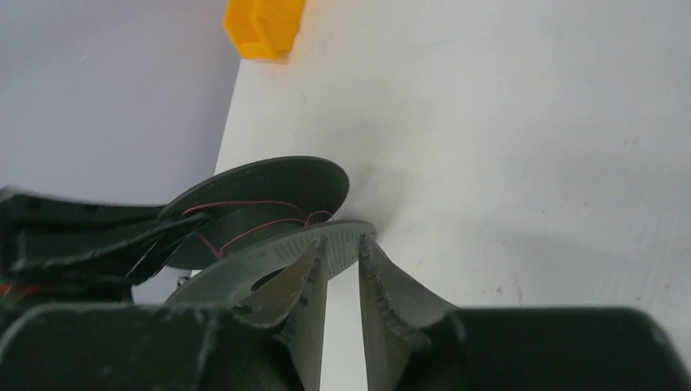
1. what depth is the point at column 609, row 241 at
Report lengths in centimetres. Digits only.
23.2
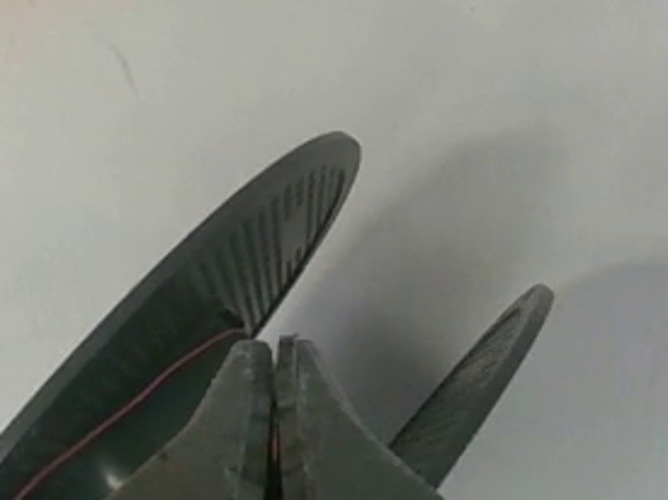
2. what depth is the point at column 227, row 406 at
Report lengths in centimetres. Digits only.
11.2
